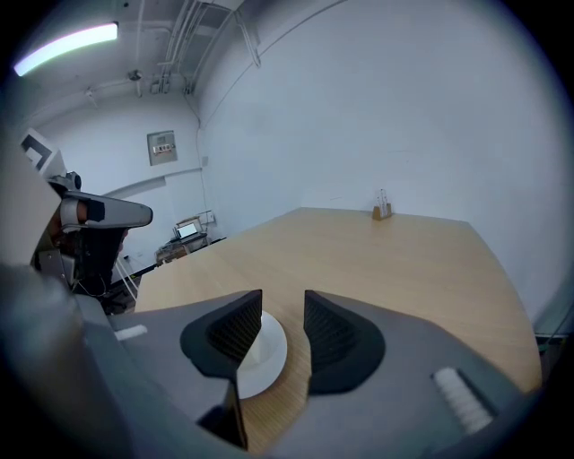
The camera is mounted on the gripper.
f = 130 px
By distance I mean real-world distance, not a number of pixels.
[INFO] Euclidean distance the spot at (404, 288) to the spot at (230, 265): 44.5 centimetres
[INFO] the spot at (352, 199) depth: 68.5 centimetres
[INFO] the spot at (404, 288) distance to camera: 20.4 centimetres
